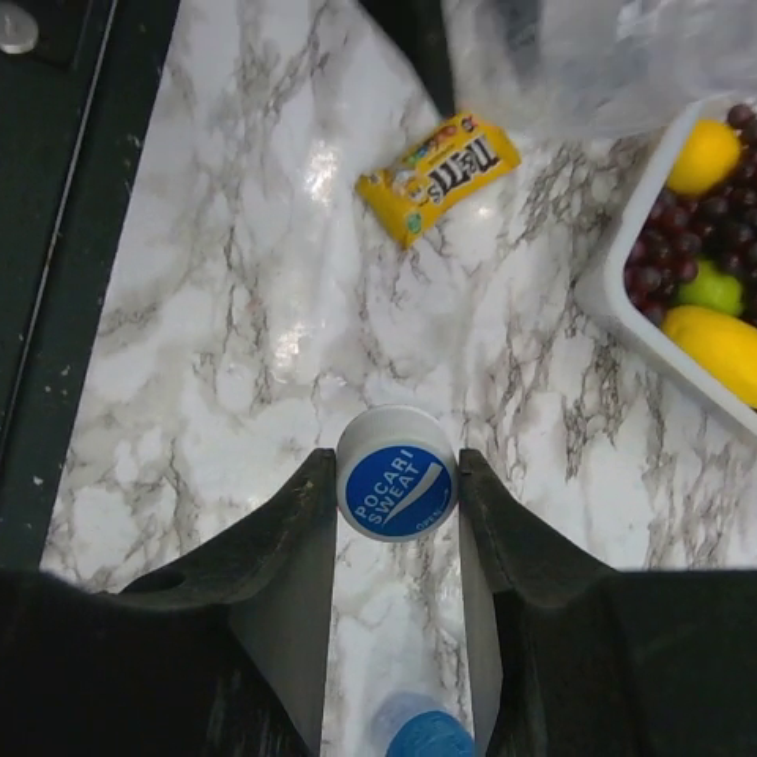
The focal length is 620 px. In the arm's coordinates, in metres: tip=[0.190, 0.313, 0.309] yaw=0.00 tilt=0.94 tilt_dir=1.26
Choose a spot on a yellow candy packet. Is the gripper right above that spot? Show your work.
Yellow candy packet: pixel (469, 150)
Going straight down, the gripper lands at: (400, 463)
Gap right in the picture: about 0.163 m
Gap up in the picture: about 0.197 m
Picture right, in the arm's axes = (cos(yaw), sin(yaw)) = (cos(0.00), sin(0.00)) = (1.000, 0.000)
Picture up, in the arm's axes = (-sin(yaw), cos(yaw)) = (0.000, 1.000)
Move = gap right * picture right + gap up * picture up = 0.163 * (1.000, 0.000) + 0.197 * (0.000, 1.000) = (0.163, 0.197) m
New position = tip + move = (0.190, 0.313) + (0.163, 0.197) = (0.353, 0.510) m
Distance to move = sqrt(0.163^2 + 0.197^2) = 0.256 m
Lined up (within 0.02 m)? 0.256 >= 0.02, so no
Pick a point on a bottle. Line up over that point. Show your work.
Bottle: pixel (412, 726)
Going straight down, the gripper lands at: (400, 463)
Gap right in the picture: about 0.100 m
Gap up in the picture: about -0.215 m
Picture right, in the arm's axes = (cos(yaw), sin(yaw)) = (cos(0.00), sin(0.00)) = (1.000, 0.000)
Picture up, in the arm's axes = (-sin(yaw), cos(yaw)) = (0.000, 1.000)
Move = gap right * picture right + gap up * picture up = 0.100 * (1.000, 0.000) + (-0.215) * (0.000, 1.000) = (0.100, -0.215) m
New position = tip + move = (0.190, 0.313) + (0.100, -0.215) = (0.290, 0.098) m
Distance to move = sqrt(0.100^2 + (-0.215)^2) = 0.237 m
Lined up already (within 0.02 m)? 0.237 >= 0.02, so no
